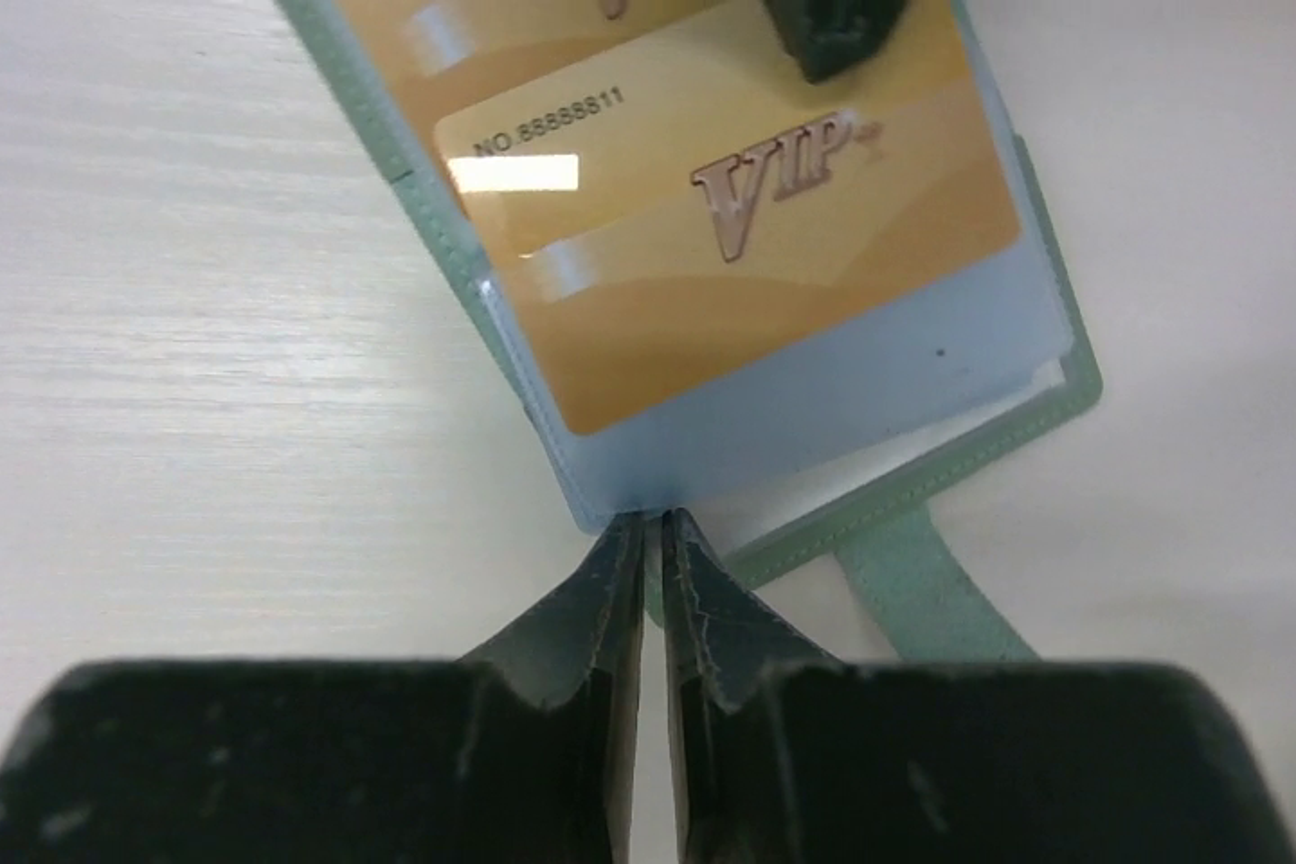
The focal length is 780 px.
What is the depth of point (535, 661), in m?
0.076
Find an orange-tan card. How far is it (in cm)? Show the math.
Position in the image: (711, 202)
Edges: (502, 282), (973, 74)
Span in the image = sqrt((973 - 502)^2 + (282 - 74)^2) = 515 px
True span: about 8.3 cm
Distance = focal length * true span / span in the image = 780 * 8.3 / 515 = 12.6 cm
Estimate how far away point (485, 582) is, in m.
0.154
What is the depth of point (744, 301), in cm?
12.9
